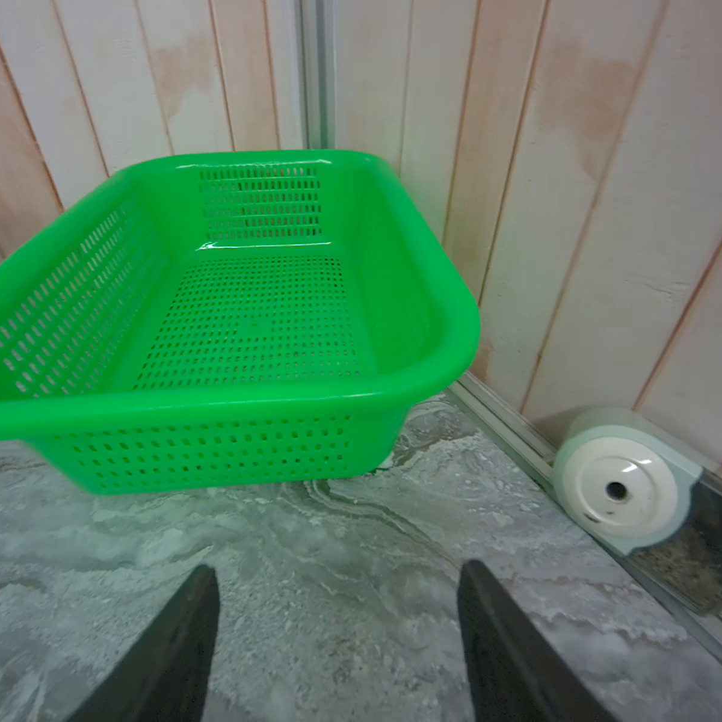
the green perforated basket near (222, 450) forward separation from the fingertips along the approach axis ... 9.7 centimeters
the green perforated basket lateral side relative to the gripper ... left
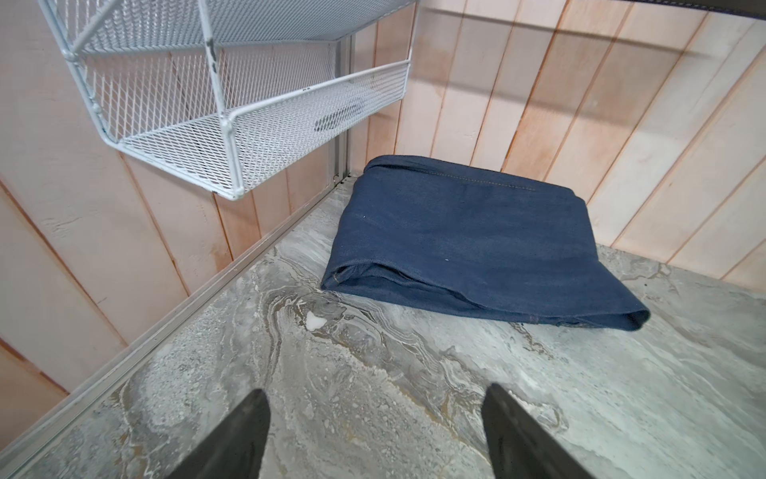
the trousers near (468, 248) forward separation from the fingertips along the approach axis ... 22.1 centimeters
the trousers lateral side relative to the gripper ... right
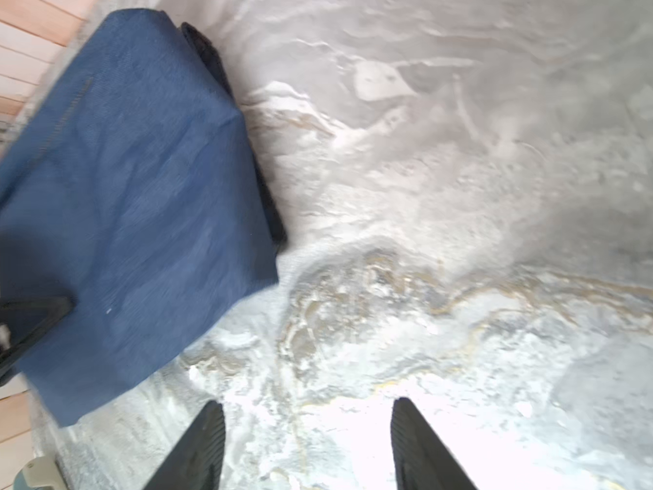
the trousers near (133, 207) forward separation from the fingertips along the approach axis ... 16.7 centimeters
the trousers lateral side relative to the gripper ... left
